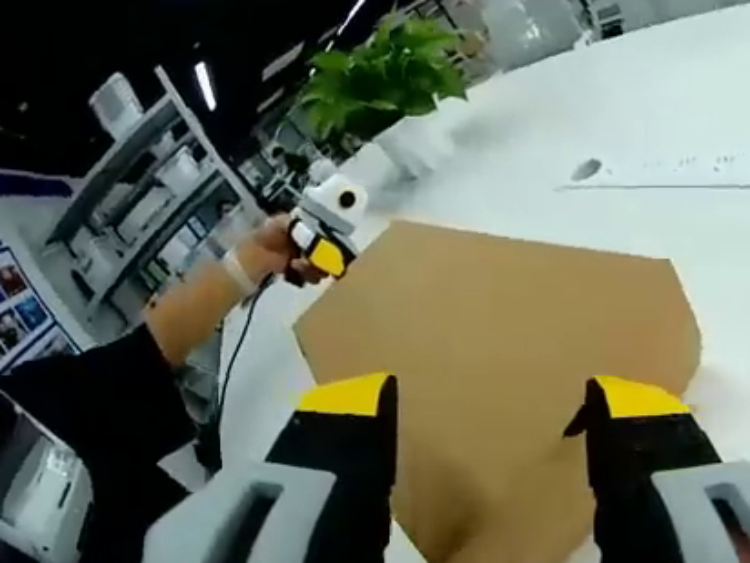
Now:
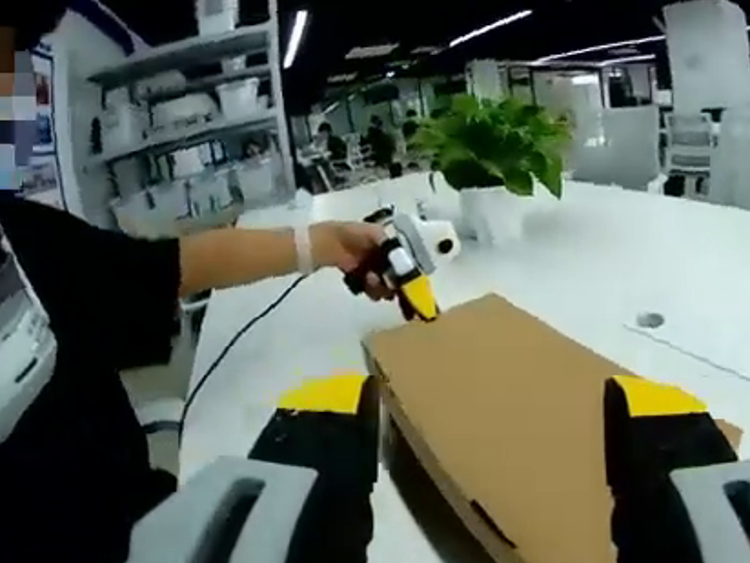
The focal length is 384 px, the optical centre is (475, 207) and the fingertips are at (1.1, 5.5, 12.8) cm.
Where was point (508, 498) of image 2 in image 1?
[464, 442]
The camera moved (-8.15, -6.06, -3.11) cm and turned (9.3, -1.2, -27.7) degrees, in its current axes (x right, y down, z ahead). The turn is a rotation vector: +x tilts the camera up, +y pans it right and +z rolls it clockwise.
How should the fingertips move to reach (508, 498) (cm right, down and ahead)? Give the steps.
Same point in image 1: (464, 442)
Lens distortion: too large to triangulate
Depth by eye ≈ 16.7 cm
Right of the camera ≈ 1.9 cm
Down from the camera ≈ 16.1 cm
From the fingertips = (right, down, depth) - fingertips = (1.9, 16.1, 16.7) - (1.1, 5.5, 12.8) = (0.8, 10.6, 3.9) cm
Is that point where the fingertips would close? no
